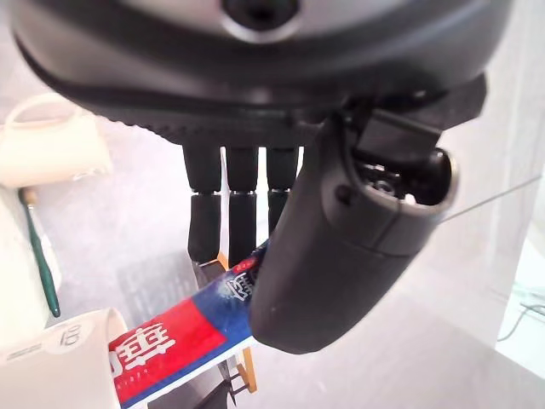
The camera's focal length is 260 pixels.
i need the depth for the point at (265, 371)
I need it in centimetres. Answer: 62.4 cm from the camera.
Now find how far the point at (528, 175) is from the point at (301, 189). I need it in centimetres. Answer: Best guess: 124.5 cm.
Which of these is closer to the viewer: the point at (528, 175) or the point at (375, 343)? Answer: Should be the point at (375, 343).
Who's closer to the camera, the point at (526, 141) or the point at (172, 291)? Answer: The point at (172, 291) is the nearer one.
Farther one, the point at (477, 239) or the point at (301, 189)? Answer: The point at (477, 239) is more distant.
